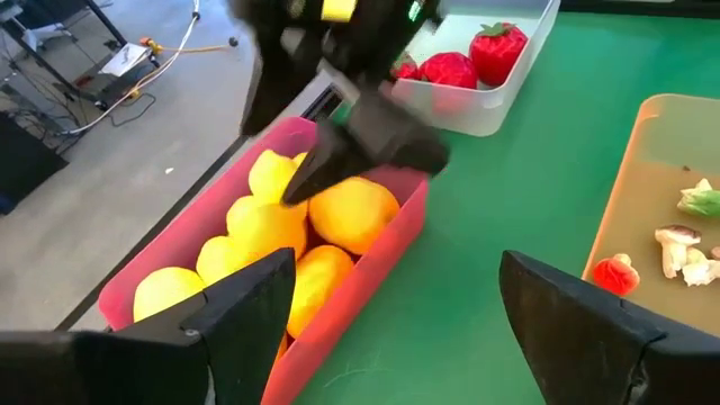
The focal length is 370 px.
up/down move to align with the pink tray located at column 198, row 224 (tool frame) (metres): down 0.086
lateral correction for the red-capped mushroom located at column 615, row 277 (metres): right 0.172
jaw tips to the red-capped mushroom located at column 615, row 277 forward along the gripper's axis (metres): 0.131
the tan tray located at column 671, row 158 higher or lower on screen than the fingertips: higher
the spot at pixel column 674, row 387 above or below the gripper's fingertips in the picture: below
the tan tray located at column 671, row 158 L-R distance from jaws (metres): right 0.257
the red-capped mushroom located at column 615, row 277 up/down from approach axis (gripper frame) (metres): down 0.082
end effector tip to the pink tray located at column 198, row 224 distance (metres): 0.307
